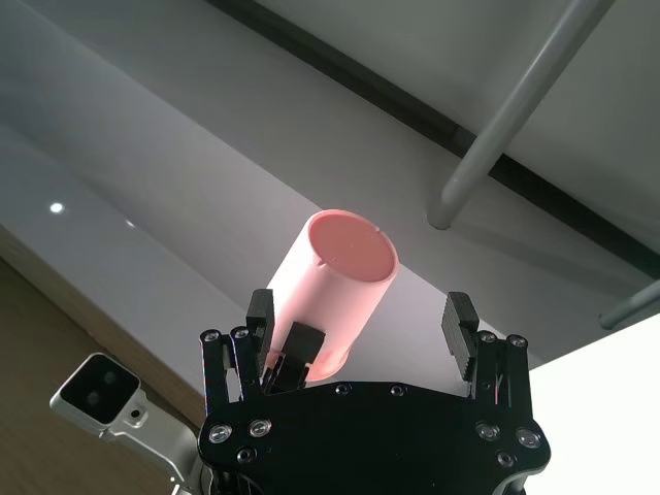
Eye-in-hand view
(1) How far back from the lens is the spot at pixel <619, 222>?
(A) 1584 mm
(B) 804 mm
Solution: (B) 804 mm
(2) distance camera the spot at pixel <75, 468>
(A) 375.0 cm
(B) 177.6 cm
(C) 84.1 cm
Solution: (C) 84.1 cm
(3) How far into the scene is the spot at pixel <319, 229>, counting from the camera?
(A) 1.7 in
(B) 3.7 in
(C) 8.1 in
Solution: (C) 8.1 in
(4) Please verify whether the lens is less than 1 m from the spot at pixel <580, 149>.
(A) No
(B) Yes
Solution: (B) Yes
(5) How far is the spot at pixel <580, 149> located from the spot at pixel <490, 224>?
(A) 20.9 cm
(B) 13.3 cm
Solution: (A) 20.9 cm
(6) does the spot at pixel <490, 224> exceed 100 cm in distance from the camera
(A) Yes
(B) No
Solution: (B) No
